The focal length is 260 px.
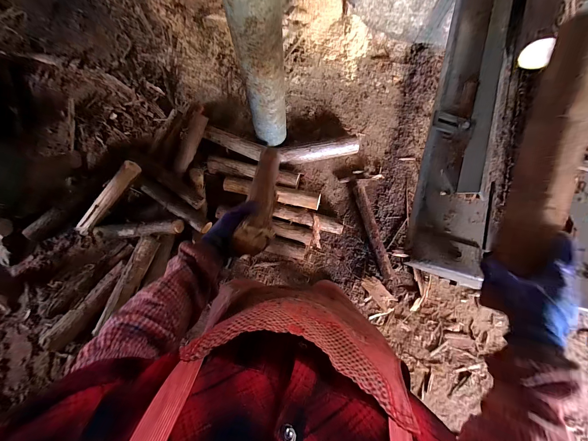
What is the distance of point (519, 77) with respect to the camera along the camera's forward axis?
1.956ft

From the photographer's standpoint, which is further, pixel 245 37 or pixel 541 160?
pixel 245 37

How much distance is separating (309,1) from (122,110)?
1.345 meters

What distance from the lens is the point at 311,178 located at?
1495 millimetres

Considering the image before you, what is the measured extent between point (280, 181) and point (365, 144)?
0.583m

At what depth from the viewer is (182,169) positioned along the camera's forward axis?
1.379m

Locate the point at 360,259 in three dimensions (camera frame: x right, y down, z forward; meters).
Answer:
(0.352, 0.209, 1.396)

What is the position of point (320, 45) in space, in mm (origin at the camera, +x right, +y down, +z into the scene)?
(167, -1113, 1681)

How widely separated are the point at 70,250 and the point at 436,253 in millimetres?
1795

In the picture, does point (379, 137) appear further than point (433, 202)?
Yes

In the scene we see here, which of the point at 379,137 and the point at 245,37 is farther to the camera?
the point at 379,137

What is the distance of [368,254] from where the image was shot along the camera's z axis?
54.84 inches

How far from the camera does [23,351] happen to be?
4.481ft

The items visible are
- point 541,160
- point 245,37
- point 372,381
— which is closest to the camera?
point 372,381

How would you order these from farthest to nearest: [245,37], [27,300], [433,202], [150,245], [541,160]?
1. [27,300]
2. [150,245]
3. [245,37]
4. [433,202]
5. [541,160]

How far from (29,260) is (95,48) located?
1.345 m

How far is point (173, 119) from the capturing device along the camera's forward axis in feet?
4.926

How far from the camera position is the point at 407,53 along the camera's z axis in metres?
1.717

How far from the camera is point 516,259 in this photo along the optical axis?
1.296 feet

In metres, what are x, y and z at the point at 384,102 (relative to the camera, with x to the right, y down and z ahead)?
(0.559, -0.730, 1.633)

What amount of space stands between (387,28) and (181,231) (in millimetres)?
1770

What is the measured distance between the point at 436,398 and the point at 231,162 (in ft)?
5.151

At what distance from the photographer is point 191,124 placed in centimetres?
138.2
